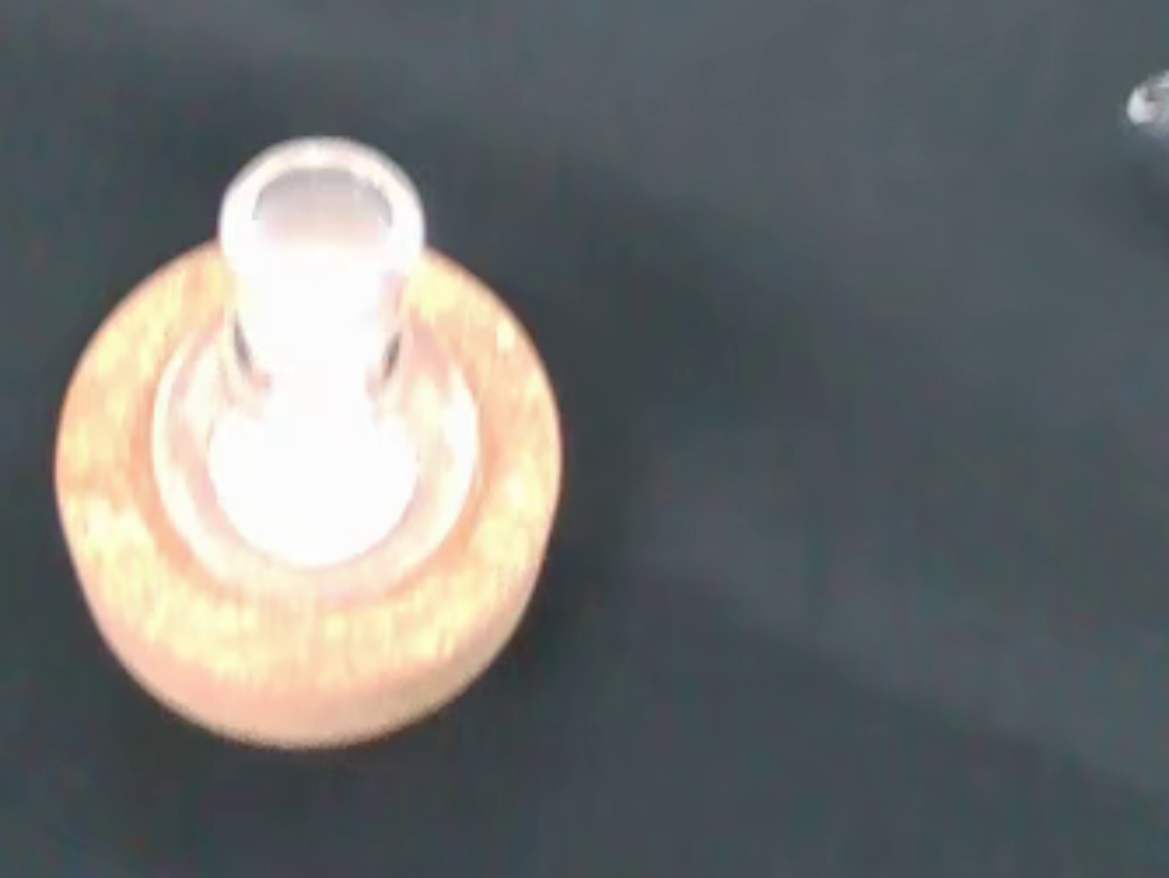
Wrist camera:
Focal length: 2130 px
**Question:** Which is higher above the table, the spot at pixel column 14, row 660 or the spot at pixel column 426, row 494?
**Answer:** The spot at pixel column 426, row 494

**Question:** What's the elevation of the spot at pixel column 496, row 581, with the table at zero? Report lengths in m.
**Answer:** 0.028 m

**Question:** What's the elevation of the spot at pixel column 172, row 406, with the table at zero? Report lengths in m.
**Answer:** 0.033 m

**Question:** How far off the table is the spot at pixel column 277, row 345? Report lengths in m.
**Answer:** 0.075 m

